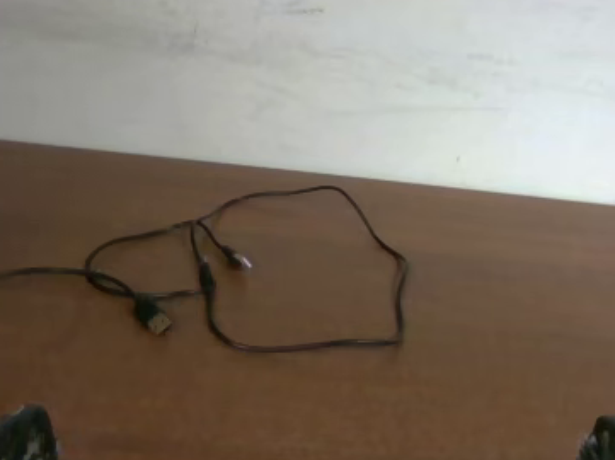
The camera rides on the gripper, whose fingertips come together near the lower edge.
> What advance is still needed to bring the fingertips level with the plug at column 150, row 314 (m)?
0.252 metres
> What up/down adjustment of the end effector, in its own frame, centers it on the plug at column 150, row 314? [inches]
down: 5.5 inches
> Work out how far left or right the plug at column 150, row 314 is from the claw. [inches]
left: 4.9 inches
